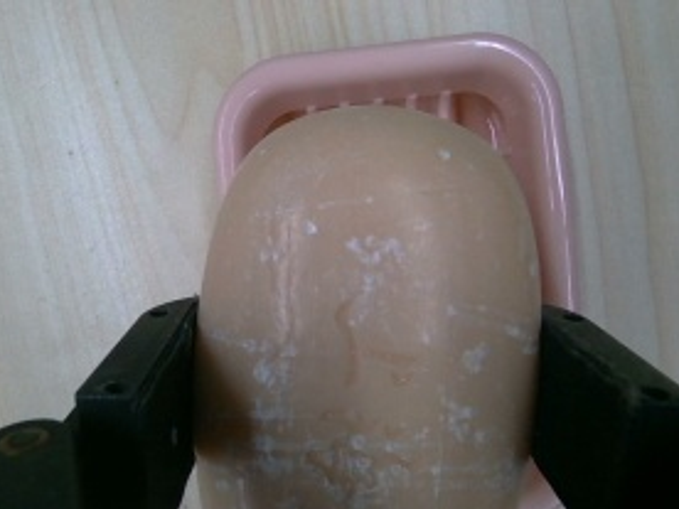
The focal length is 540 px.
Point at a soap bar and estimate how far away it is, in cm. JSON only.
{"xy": [367, 323], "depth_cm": 6.5}
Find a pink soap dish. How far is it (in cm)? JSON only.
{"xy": [473, 79], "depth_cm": 12.5}
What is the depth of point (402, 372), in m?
0.065
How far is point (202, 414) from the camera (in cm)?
7.8
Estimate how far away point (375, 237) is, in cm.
6.6
